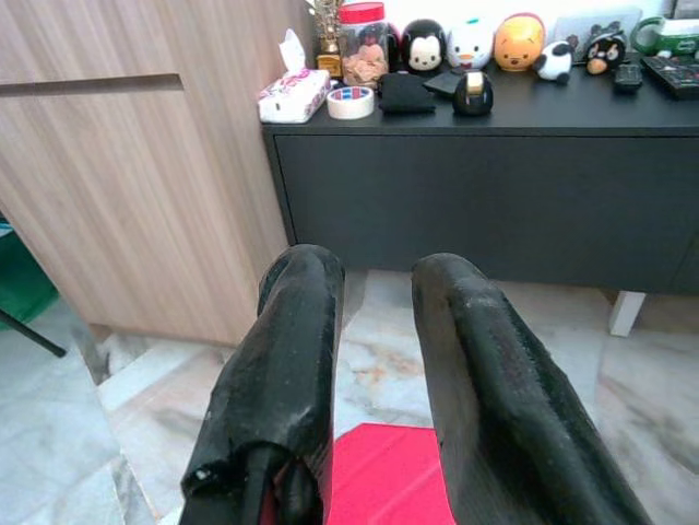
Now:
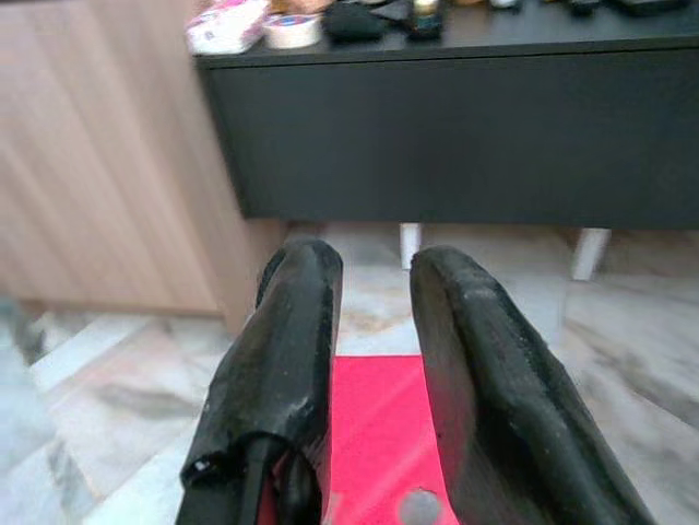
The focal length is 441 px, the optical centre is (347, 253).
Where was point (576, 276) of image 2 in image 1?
[614, 331]
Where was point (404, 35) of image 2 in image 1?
[452, 110]
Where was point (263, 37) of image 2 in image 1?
[324, 106]
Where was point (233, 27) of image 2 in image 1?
[297, 100]
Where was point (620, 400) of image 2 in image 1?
[656, 465]
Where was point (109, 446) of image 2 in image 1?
[166, 468]
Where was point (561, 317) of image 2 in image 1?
[598, 373]
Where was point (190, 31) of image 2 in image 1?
[261, 102]
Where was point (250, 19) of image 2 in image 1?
[312, 92]
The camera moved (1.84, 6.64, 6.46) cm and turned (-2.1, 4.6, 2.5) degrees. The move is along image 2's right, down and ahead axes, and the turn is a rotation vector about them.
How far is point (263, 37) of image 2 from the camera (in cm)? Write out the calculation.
Same point in image 1: (324, 106)
Lens distortion: small
Without the rotation = (324, 106) rotated by (2.1, -4.6, -2.5) degrees = (281, 88)
Parallax in y = 88 - 37 = 51 px
Pixels from centre = 88 - 253 = -165 px
Depth = (focal length · move down - pixels from centre · move ahead) / parallax = (441 · 6.64 - (-165) · 6.46) / 51 = (2928.24 - (-1065.9)) / 51 = 3994.14 / 51 = 78.3 cm
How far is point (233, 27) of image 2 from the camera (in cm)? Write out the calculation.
Same point in image 1: (297, 100)
Lens distortion: small
Without the rotation = (297, 100) rotated by (2.1, -4.6, -2.5) degrees = (253, 83)
Parallax in y = 83 - 27 = 56 px
Pixels from centre = 83 - 253 = -170 px
Depth = (focal length · move down - pixels from centre · move ahead) / parallax = (441 · 6.64 - (-170) · 6.46) / 56 = (2928.24 - (-1098.2)) / 56 = 4026.44 / 56 = 71.9 cm
